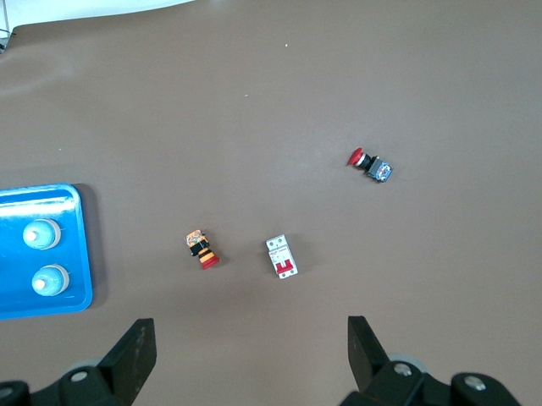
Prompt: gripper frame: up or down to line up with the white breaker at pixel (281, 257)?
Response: down

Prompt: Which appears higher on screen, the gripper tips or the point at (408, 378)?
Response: the gripper tips

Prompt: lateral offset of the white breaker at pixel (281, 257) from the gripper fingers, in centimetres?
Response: right 3.1

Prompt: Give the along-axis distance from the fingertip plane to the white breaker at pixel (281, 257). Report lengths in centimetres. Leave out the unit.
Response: 43.0

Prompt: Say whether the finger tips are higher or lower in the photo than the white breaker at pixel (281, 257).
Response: lower

